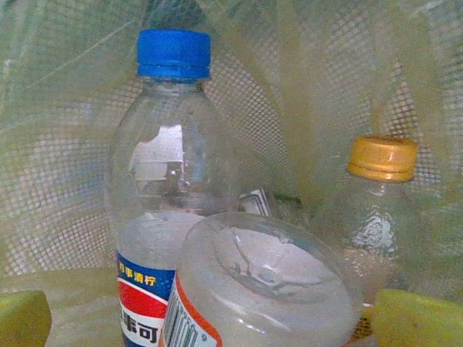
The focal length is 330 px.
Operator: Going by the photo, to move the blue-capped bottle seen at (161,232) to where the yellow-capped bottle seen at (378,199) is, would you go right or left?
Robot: Right.
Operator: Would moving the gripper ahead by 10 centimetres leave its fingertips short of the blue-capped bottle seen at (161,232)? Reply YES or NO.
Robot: NO.
